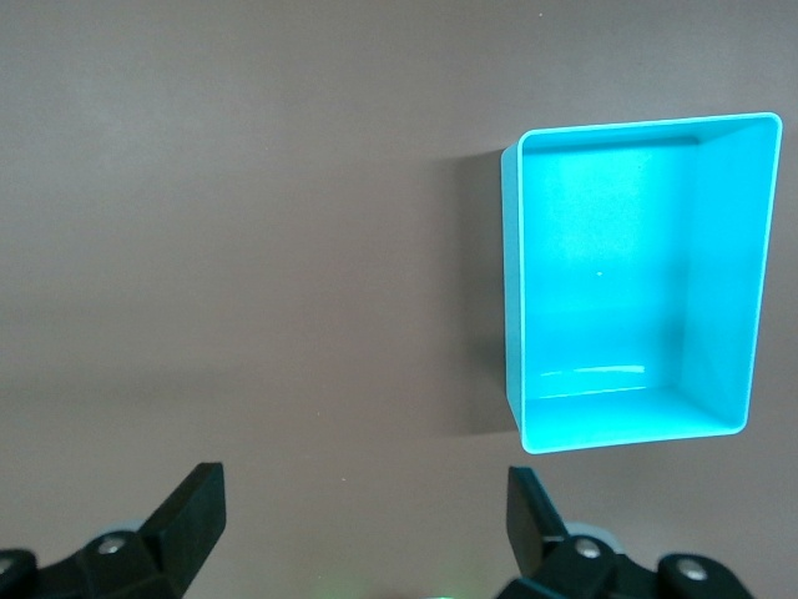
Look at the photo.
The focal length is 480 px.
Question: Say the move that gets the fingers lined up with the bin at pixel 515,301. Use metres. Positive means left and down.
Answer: -0.132, -0.021

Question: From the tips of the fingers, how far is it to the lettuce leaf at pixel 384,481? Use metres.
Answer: no lettuce leaf in this image

